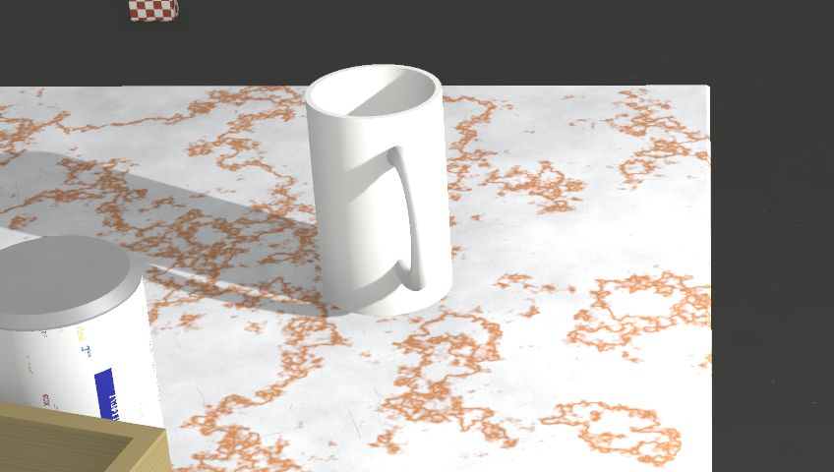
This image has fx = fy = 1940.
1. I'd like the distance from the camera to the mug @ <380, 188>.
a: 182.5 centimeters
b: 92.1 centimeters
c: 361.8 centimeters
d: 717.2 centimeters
b
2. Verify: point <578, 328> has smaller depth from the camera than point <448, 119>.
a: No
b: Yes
b
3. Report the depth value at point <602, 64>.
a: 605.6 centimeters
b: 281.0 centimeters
b
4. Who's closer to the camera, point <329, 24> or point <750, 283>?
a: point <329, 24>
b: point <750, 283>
b
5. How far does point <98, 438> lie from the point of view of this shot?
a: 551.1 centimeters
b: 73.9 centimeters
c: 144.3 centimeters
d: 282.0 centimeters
b
